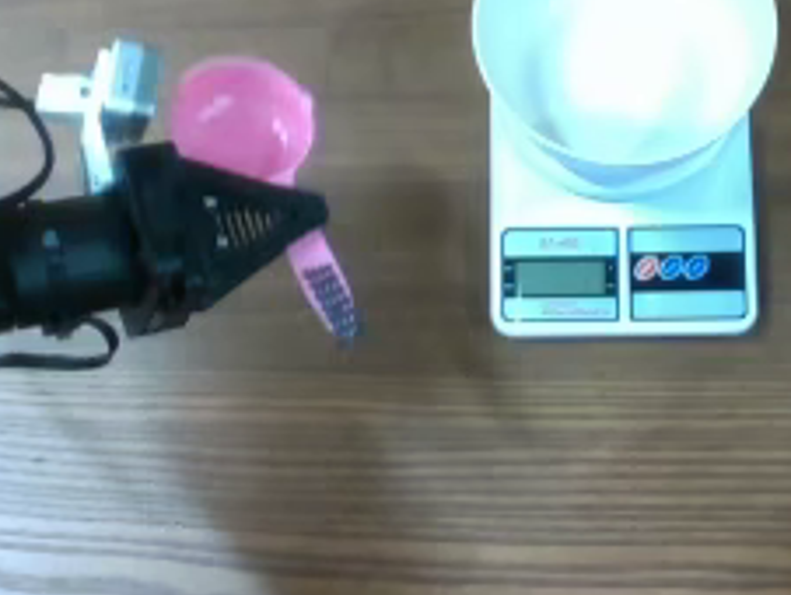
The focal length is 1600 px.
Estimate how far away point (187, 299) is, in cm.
75.4
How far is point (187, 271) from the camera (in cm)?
74.5
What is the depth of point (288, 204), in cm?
79.3
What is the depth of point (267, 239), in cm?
77.9
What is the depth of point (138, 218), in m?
0.717
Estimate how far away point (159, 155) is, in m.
0.734
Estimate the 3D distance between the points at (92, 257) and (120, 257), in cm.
1.3
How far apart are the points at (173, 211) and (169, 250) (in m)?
0.040
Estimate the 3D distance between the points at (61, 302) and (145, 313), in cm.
4.4
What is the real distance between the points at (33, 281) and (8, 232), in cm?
2.5
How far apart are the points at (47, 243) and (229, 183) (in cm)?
9.5
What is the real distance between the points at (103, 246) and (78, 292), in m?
0.023
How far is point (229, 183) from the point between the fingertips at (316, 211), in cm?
4.9
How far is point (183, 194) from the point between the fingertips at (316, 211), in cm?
7.4
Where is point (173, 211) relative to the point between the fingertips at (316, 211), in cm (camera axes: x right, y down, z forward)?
-6.0, 0.2, -5.2
